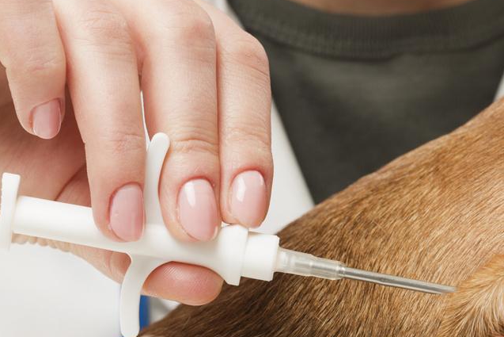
The point at (113, 237) is at a depth of 31.4 cm.
Measured from the camera, the microchip implanter syringe is 31.8 cm away.
The z-distance from the camera to the point at (157, 249) is 31.8 cm.
From where the picture was taken, the point at (426, 220) is about 35.0 cm away.
From the point at (113, 237) to the microchip implanter syringe seen at (164, 249) it is 1.4 cm.
As the crow flies, the point at (157, 249) to the point at (162, 170) is 2.1 cm.
The point at (162, 170) has a depth from the camera of 31.8 cm.
